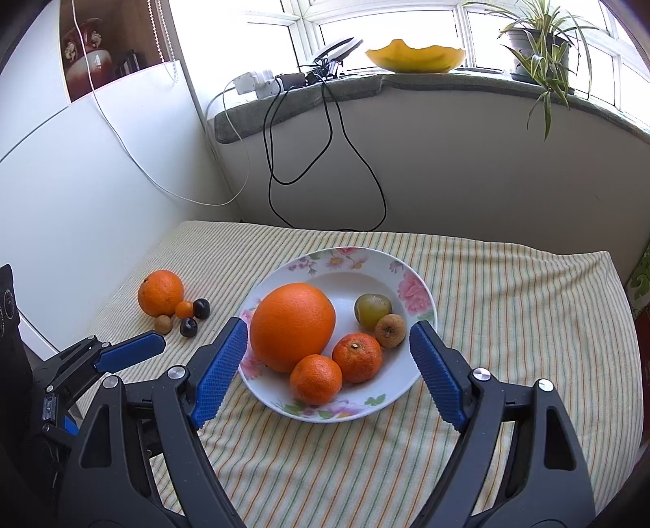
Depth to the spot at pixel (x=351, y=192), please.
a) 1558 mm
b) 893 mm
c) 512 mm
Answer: c
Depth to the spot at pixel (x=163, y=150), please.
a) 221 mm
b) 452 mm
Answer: b
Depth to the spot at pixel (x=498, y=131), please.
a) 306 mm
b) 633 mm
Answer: a
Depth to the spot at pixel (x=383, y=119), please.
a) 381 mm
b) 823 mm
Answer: a
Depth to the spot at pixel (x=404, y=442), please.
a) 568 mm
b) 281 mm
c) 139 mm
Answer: c
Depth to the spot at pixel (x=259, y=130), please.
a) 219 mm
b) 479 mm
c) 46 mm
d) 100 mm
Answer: b
